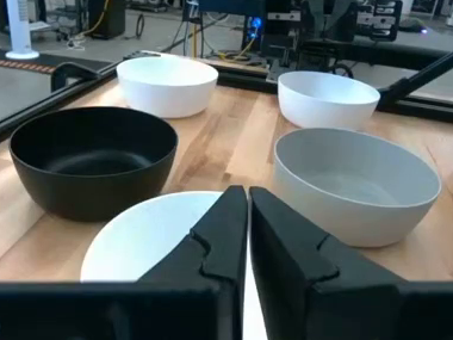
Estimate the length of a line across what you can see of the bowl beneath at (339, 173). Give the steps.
True size ≈ 16.6 cm
Endpoints: (282, 137), (417, 222)
Apparent size = sqrt((417 - 282)^2 + (222 - 137)^2) = 160 px
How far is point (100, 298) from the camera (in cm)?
3.5
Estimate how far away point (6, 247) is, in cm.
33.7
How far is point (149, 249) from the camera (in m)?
0.300
